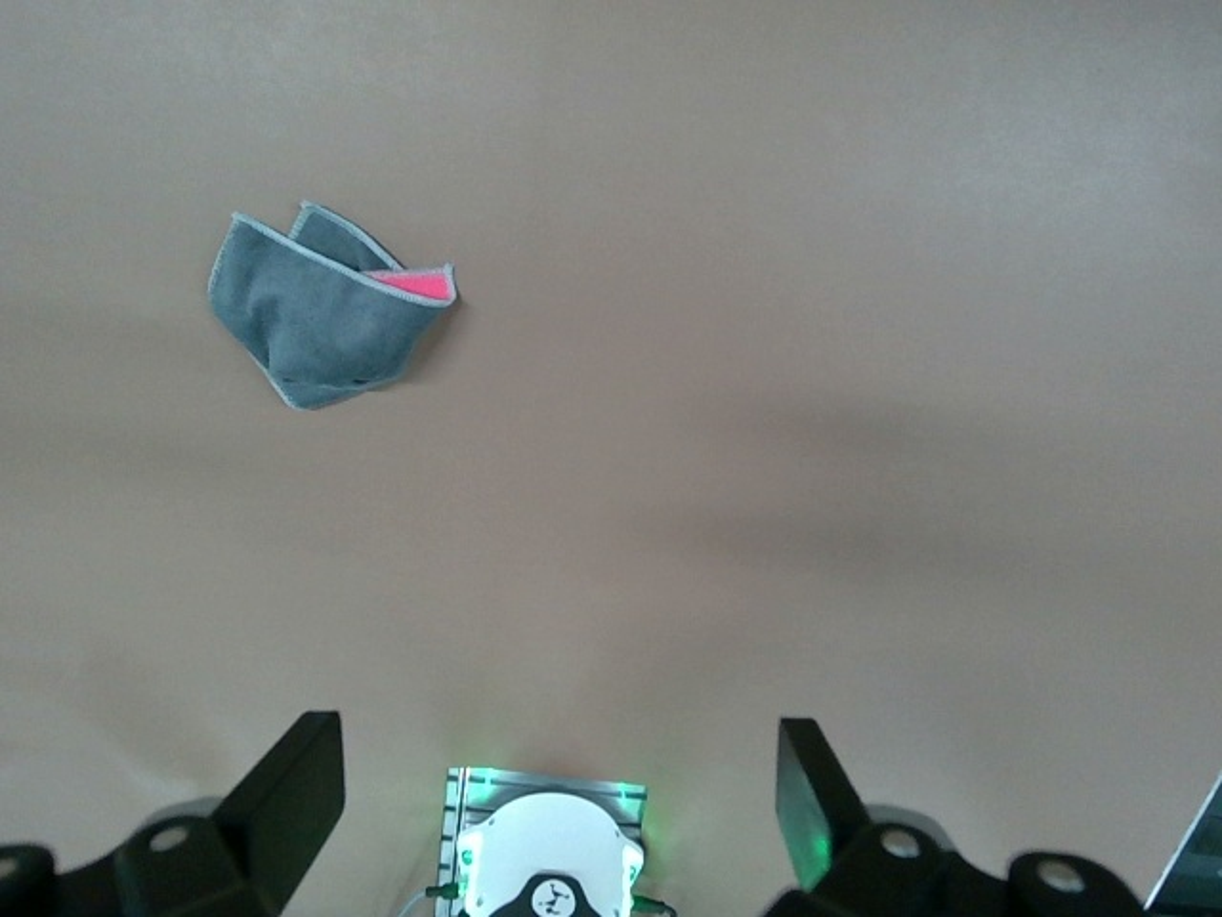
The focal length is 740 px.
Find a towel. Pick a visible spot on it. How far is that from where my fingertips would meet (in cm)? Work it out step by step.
Where the fingertips would meet: at (567, 730), depth ~ 16.4 cm
Towel: at (329, 314), depth ~ 52.5 cm
Forward = object depth - fingertip depth = 52.5 - 16.4 = 36.1 cm
Right of the fingertips ~ -19.3 cm
Down from the fingertips ~ -16.5 cm
Total distance = sqrt(forward**2 + right**2 + down**2) = sqrt(36.1**2 + (-19.3)**2 + (-16.5)**2) = 44.1 cm
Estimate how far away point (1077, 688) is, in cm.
70.3
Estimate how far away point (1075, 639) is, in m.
0.683
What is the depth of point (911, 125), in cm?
52.8
